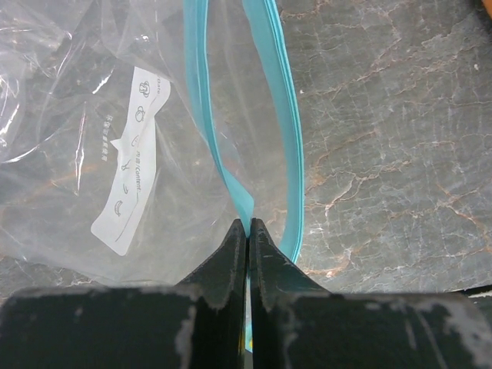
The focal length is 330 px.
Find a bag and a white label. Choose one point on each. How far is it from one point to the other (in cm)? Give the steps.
Bag: at (110, 88), depth ≈ 25.2 cm
White label: at (114, 224), depth ≈ 27.1 cm
Gap across the image ≈ 10.6 cm
Depth gap = 27.1 − 25.2 = 1.9 cm
Total distance = √(gap across the image² + depth gap²) = √(10.6² + 1.9²) = 10.8 cm
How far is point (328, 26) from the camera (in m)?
0.273
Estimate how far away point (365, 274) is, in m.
0.322
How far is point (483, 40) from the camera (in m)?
0.300
